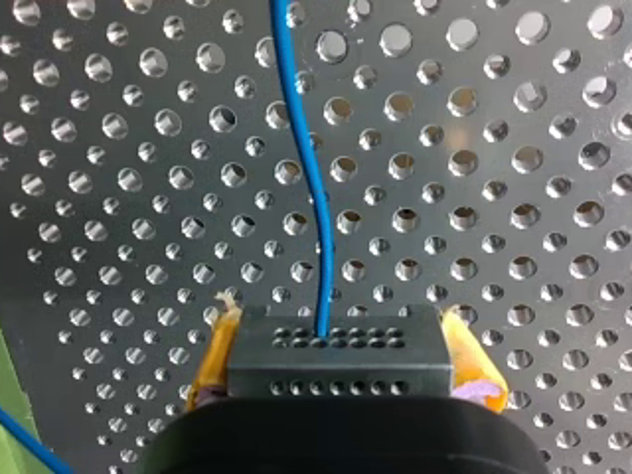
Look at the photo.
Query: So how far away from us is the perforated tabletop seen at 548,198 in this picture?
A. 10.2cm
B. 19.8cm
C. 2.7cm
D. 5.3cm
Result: B
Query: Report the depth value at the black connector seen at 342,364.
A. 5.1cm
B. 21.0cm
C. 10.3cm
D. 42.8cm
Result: C
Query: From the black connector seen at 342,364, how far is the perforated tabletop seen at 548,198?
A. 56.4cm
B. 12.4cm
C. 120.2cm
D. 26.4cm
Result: B
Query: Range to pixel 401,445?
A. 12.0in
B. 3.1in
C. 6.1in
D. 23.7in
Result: B
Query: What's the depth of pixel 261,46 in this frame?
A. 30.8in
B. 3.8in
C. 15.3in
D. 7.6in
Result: D
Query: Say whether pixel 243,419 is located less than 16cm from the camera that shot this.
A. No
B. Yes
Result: B
